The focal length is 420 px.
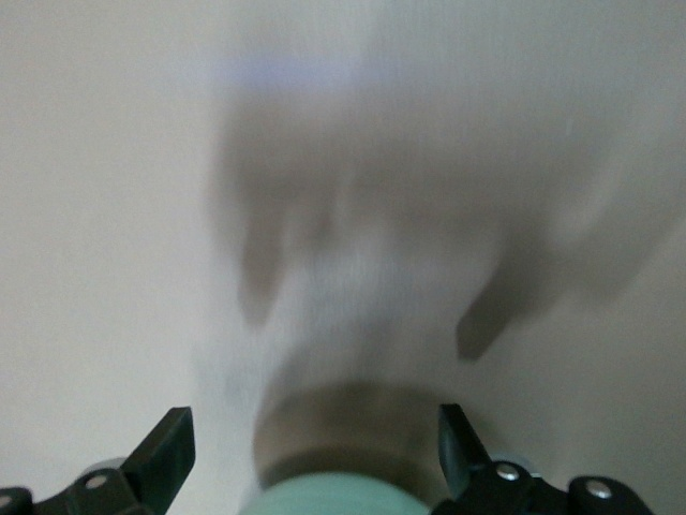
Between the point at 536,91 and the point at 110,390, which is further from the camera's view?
the point at 110,390

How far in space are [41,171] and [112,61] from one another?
5.7 cm

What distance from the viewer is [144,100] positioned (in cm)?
14.5

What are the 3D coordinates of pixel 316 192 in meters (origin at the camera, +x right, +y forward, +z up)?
(-0.010, 0.149, 0.024)

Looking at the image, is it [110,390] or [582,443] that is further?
[110,390]

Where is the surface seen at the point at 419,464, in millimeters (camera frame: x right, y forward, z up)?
(36, 199, -99)

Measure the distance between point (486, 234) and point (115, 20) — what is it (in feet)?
0.471

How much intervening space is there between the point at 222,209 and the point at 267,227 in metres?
0.019

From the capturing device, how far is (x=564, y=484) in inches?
7.48

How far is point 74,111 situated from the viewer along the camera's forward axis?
15.0 cm

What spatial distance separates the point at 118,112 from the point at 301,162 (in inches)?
2.71

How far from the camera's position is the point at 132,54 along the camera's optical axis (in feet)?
0.455

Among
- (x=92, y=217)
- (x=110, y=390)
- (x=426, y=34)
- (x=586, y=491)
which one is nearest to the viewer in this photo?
(x=586, y=491)

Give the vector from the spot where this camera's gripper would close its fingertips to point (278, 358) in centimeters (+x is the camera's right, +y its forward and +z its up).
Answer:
(-1.9, 2.1, 1.5)

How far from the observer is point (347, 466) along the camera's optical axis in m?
0.207

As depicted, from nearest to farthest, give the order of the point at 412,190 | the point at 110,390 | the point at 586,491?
the point at 586,491, the point at 412,190, the point at 110,390

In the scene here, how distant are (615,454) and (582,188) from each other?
123 mm

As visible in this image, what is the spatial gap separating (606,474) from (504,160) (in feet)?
0.499

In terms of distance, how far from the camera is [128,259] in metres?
0.174

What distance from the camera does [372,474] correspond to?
20.7cm

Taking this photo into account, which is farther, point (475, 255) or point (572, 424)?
point (572, 424)

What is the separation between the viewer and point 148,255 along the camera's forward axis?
0.172m

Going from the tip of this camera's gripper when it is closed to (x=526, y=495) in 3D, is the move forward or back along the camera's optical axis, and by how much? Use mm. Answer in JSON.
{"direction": "back", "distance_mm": 68}

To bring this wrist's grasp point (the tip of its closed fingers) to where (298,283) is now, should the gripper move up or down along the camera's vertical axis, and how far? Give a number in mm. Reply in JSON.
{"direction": "up", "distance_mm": 50}

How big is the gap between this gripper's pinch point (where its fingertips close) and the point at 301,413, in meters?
0.037

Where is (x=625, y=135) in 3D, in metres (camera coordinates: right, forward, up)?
(0.086, 0.126, 0.038)

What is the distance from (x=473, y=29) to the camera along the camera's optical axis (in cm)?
12.1
